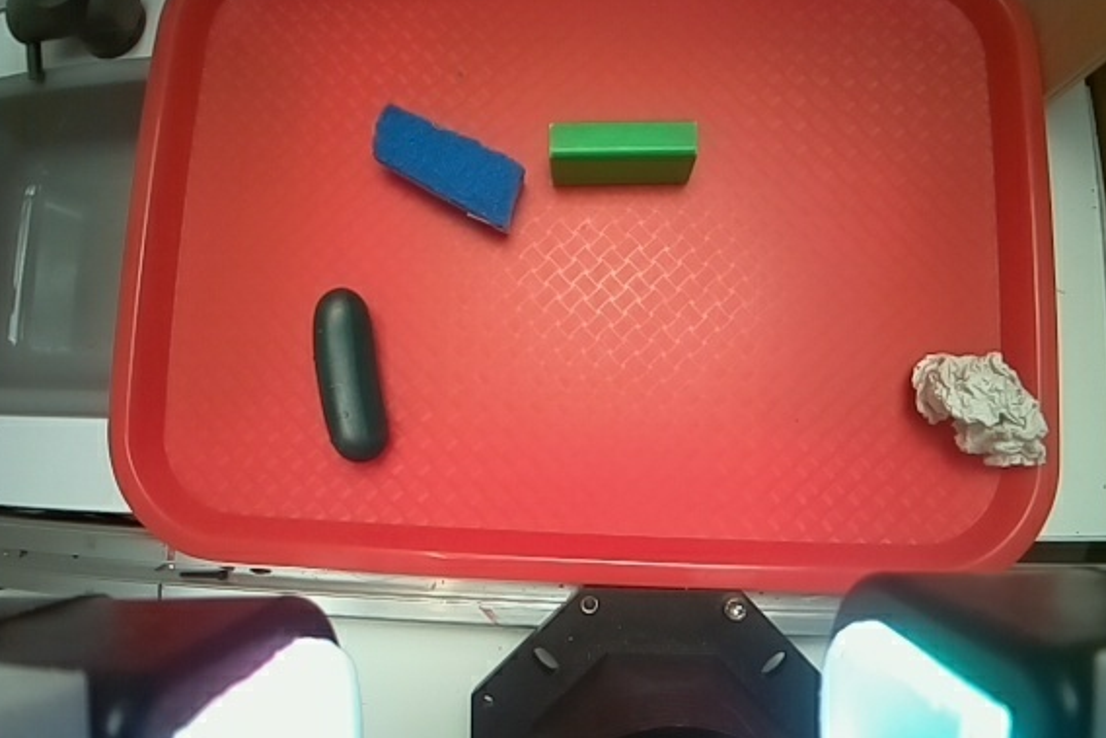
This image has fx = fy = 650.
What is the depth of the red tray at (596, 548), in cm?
29.6
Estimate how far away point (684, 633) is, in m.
0.257
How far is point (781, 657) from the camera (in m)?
0.250
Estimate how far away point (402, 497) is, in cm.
28.7
